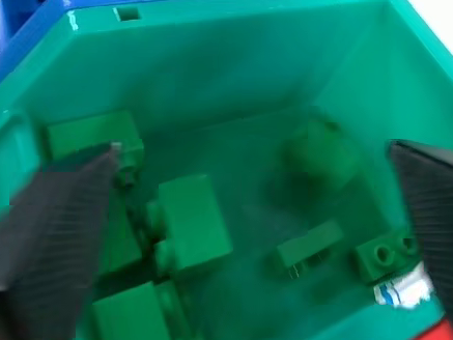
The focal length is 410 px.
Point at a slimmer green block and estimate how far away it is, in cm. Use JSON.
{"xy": [392, 252], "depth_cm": 16.8}
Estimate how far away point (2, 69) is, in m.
0.14
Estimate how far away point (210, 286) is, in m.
0.17
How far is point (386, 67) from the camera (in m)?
0.19
